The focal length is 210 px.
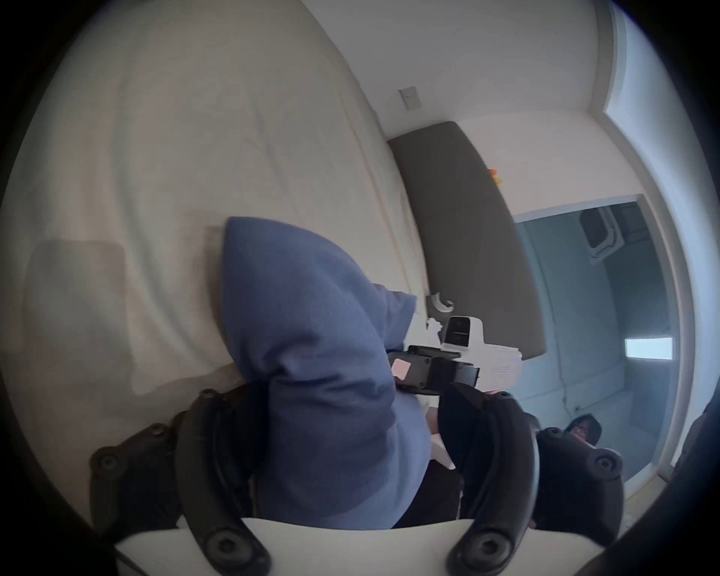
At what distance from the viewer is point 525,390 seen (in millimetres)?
3146

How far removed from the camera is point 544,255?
10.822 feet

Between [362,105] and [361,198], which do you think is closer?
[361,198]

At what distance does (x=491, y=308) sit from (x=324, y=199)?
0.865 m

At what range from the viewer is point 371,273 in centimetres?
22.5

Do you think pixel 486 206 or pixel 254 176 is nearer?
pixel 254 176

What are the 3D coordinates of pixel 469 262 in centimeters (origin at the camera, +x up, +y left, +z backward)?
(11.6, -48.0, -85.6)

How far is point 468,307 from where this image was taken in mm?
827

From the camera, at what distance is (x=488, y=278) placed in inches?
31.89

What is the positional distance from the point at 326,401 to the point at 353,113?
51.9cm

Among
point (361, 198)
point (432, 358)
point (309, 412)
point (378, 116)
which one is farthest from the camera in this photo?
point (378, 116)

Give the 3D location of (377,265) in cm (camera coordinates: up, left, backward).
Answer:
(2.8, -2.0, -25.0)

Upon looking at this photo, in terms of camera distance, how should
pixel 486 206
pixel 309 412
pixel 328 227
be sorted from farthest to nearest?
pixel 486 206, pixel 328 227, pixel 309 412

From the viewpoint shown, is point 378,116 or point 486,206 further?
point 378,116

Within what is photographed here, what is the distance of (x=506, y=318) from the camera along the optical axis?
75.0 cm

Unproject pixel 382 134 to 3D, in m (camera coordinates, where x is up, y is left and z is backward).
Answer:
(0.842, -0.121, -0.963)

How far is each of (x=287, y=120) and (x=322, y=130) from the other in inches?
2.82

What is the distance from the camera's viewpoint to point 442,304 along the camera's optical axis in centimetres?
74.6

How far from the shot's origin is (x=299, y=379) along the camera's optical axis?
0.276 ft

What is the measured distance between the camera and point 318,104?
0.612 feet

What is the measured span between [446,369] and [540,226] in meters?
5.189

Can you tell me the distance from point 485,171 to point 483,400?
47.79 inches

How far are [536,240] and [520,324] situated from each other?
13.887 feet
